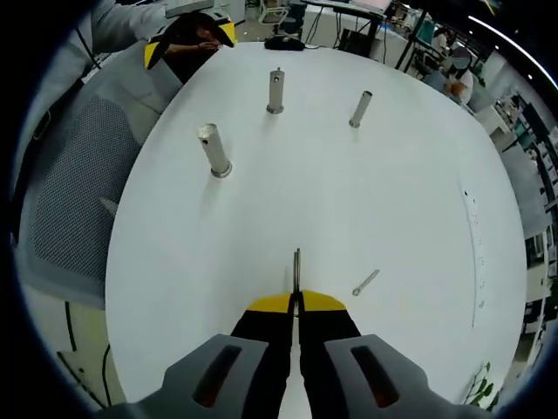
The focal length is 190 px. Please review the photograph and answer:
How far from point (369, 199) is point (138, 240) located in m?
0.28

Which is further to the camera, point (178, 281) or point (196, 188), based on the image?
point (196, 188)

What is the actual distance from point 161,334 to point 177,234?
4.60 inches

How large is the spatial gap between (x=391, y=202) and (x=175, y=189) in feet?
0.87

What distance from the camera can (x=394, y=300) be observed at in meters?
0.17

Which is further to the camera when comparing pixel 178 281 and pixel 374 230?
pixel 374 230

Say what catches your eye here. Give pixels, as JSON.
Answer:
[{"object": "cotter pin", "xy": [296, 263]}]

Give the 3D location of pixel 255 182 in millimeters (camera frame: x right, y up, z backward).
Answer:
(-38, 33, -201)

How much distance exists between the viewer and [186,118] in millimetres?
232

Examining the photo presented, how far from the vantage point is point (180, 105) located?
0.24 metres

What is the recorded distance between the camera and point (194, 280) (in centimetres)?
15.7

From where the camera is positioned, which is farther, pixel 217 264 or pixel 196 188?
pixel 196 188

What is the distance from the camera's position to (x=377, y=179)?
0.720 ft

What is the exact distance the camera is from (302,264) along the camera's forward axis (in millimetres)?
174

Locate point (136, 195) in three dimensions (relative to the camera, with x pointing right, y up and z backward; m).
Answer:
(-0.202, 0.022, -0.180)

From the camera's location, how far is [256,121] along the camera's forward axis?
23.6 centimetres

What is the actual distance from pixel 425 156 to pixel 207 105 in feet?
1.26

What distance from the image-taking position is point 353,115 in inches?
9.44
